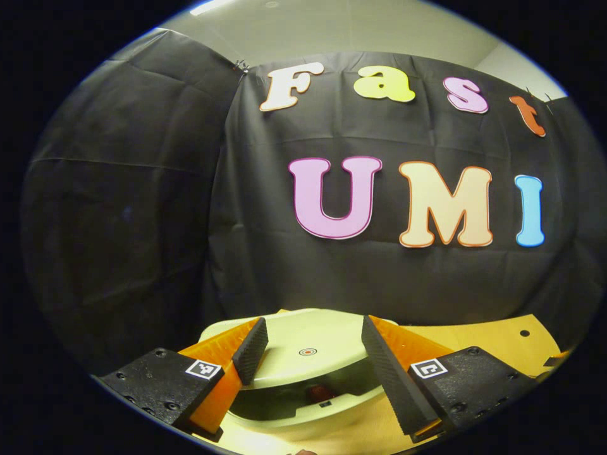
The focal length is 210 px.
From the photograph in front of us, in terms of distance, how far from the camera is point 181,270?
59.7 cm

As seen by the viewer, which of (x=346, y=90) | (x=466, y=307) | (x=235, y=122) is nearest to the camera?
(x=466, y=307)

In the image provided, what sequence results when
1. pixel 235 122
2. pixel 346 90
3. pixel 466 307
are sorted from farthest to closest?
1. pixel 235 122
2. pixel 346 90
3. pixel 466 307

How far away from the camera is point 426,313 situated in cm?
55.2

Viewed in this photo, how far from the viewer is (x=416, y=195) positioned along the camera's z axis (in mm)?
527

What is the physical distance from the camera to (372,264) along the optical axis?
23.68 inches

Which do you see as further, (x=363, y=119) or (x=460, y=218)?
(x=363, y=119)

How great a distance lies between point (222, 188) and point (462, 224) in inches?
34.19

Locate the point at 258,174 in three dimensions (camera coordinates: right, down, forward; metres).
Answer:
(-0.170, -0.225, 0.708)

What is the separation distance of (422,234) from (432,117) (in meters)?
0.469

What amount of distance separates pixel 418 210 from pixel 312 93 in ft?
2.061

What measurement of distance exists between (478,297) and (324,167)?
745 millimetres

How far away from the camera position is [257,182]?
2.336 ft

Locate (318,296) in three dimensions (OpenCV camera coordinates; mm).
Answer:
(54, 284, 687)

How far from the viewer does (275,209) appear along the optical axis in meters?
0.693

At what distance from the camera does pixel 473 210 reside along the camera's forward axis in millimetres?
456

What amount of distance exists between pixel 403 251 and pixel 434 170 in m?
0.308

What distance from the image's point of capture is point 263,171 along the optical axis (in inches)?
27.57

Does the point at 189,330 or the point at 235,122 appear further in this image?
the point at 235,122

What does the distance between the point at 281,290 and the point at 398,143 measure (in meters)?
0.731

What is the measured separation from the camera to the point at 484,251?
0.440 metres

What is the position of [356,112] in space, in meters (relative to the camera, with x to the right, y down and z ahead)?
(0.177, -0.460, 0.573)

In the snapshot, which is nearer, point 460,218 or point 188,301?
point 460,218
